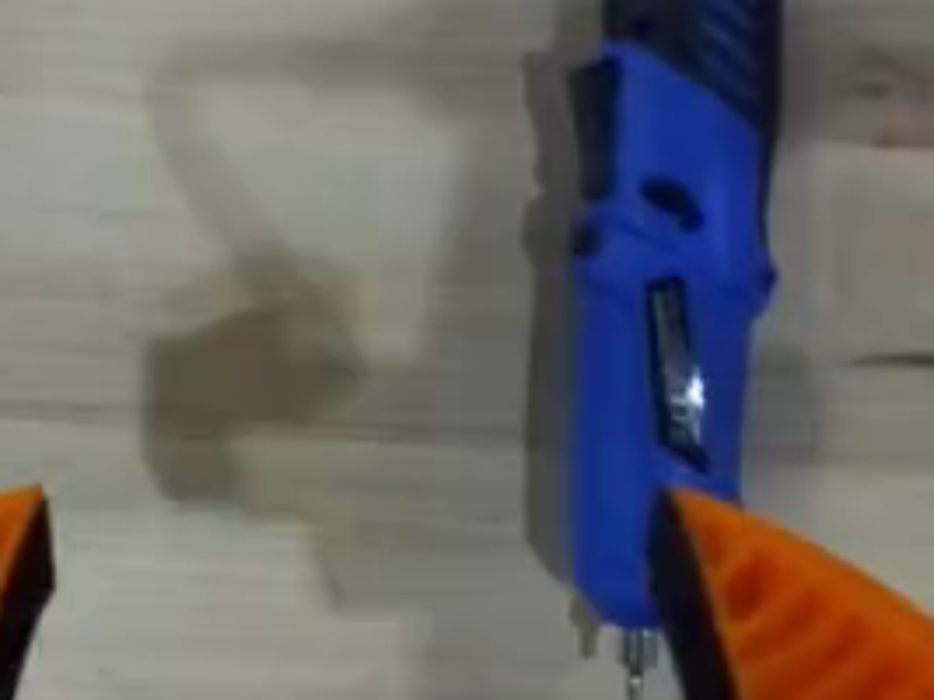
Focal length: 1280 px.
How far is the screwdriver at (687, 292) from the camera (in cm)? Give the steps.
Actual size ≈ 5.1 cm
Opposite edges: (575, 292), (767, 292)
Size in the image = 767 − 575 = 192 px
Distance = focal length × actual size ÷ size in the image = 1280 × 5.1 ÷ 192 = 34.0 cm
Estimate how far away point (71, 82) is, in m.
0.355
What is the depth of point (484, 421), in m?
0.379
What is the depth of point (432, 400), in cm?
37.7
